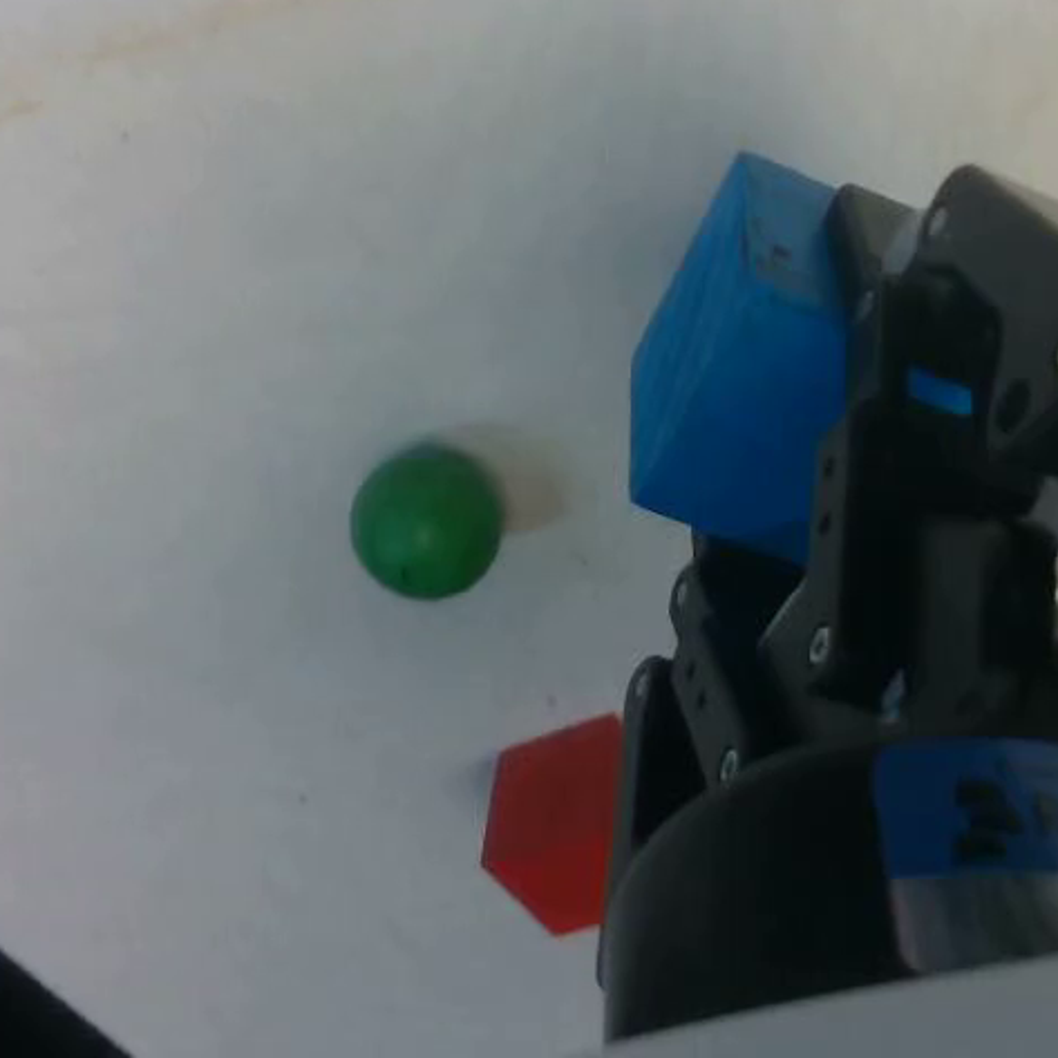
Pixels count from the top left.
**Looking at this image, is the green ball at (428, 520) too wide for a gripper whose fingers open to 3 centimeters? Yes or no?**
Yes

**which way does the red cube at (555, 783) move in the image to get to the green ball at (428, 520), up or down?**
up

